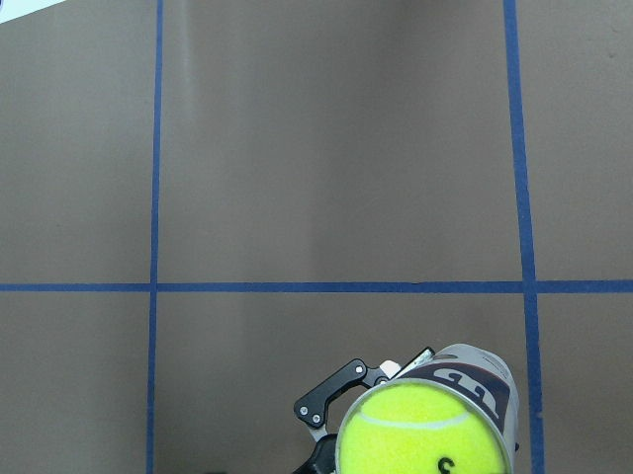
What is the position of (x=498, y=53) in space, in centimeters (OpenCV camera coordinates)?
(16.2, -16.2, 40.5)

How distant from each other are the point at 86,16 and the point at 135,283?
0.38m

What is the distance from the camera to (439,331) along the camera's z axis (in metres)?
0.41

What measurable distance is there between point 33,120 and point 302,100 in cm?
42.2

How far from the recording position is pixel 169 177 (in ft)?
1.77

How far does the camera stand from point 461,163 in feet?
1.35

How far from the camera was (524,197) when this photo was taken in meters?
0.39

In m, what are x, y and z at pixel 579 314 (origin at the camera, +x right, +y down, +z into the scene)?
(0.210, 0.064, 0.365)

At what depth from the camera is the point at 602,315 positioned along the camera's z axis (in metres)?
0.36

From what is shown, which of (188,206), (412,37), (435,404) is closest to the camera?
(435,404)

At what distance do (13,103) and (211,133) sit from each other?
14.32 inches

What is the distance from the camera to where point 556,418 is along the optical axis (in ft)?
1.20

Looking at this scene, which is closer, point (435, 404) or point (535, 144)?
point (435, 404)

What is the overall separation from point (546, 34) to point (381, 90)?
14.9 cm

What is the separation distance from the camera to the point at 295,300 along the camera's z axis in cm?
46.3

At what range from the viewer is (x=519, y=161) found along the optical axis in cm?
39.2

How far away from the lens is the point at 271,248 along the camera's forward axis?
479 millimetres

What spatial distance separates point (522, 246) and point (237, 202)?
0.29 metres

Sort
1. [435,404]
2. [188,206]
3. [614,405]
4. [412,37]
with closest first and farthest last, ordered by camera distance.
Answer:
1. [435,404]
2. [614,405]
3. [412,37]
4. [188,206]

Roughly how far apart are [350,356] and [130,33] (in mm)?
488

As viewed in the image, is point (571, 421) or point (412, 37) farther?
point (412, 37)

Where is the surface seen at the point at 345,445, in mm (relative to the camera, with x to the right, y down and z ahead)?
(12, 89, 192)

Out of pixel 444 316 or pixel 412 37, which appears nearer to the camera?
pixel 444 316
